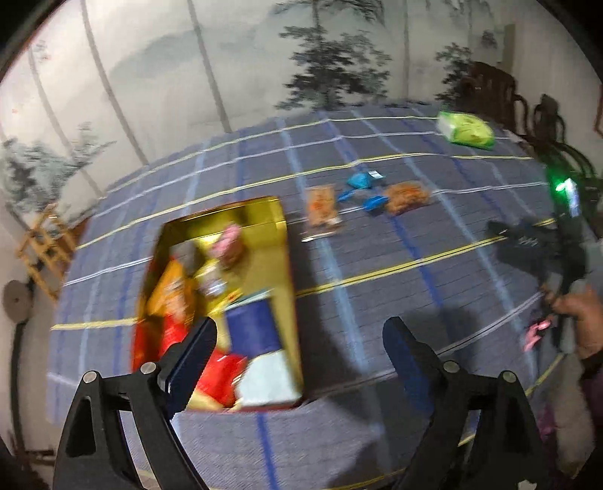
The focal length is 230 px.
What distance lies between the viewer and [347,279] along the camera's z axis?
0.841 feet

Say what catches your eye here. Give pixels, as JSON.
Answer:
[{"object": "gold rectangular tin", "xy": [281, 241]}]

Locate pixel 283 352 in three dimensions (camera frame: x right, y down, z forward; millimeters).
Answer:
(-15, 90, 204)

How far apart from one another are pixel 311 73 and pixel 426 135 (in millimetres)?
707

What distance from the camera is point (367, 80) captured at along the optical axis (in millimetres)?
874

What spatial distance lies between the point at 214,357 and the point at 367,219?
0.251 m

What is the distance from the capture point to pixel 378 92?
93.9 centimetres

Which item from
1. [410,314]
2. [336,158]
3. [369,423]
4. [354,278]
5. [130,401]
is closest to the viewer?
[130,401]

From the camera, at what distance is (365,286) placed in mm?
248

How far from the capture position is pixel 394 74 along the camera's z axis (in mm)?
858

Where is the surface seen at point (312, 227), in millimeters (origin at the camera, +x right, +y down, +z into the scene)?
(16, -39, 307)

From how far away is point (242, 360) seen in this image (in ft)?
0.638

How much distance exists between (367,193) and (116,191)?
0.671 m

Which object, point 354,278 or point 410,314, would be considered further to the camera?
point 354,278

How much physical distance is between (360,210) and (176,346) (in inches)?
11.40

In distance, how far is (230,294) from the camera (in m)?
0.250

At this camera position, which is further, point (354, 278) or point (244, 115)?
point (244, 115)

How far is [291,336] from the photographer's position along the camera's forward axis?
22.7cm
